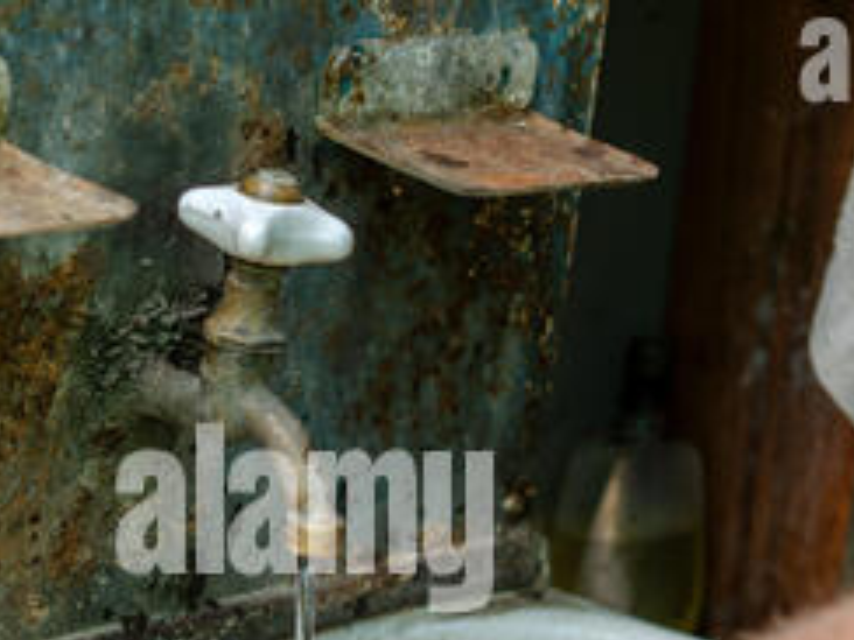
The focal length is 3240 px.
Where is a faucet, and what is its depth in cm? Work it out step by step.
Position in the image: (253, 337)
Opposite edges: (246, 180), (299, 557)
Size in the image = √((299 − 246)² + (557 − 180)²) = 381 px
True size ≈ 12.5 cm
Distance = focal length × true size / size in the image = 3240 × 12.5 / 381 = 106.3 cm
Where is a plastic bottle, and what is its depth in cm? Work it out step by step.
Position in the image: (635, 512)
Opposite edges: (631, 613), (638, 340)
Size in the image = √((638 − 631)² + (613 − 340)²) = 273 px
True size ≈ 13.5 cm
Distance = focal length × true size / size in the image = 3240 × 13.5 / 273 = 160.2 cm
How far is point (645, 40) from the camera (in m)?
1.556
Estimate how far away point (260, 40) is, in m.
1.095
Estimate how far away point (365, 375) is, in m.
1.180
